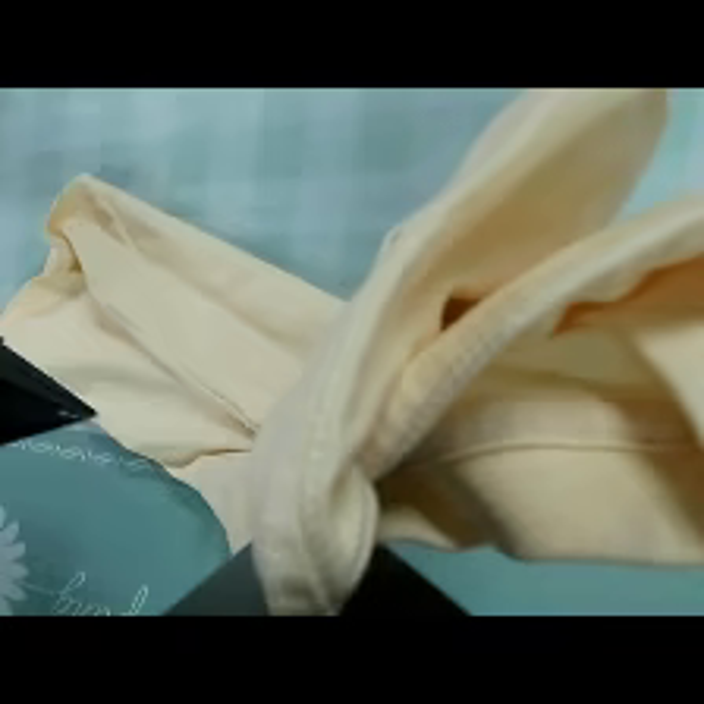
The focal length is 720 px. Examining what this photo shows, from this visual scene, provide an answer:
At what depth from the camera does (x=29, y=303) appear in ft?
1.80

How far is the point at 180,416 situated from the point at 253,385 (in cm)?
6.3

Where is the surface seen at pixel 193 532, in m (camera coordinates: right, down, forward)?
(-0.079, 0.099, 0.506)

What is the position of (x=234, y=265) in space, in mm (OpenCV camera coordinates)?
(-48, -85, 482)

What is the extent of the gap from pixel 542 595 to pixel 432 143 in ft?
0.90

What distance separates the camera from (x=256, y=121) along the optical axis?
507 millimetres

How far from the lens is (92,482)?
0.56 metres

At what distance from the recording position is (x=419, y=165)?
0.45m

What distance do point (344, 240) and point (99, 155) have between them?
0.792 feet

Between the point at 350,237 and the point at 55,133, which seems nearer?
the point at 350,237

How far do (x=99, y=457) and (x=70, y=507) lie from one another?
4.9cm

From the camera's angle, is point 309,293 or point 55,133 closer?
point 309,293

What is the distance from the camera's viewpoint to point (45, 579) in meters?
0.57

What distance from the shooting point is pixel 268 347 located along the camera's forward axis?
47.0 cm

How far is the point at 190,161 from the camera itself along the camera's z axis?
534 millimetres

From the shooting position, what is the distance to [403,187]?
449mm

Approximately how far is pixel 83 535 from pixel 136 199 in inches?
10.13

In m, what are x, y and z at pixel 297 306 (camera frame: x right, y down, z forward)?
(-0.005, -0.055, 0.459)

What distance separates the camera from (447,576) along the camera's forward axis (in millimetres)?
416

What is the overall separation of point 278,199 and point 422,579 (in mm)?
390
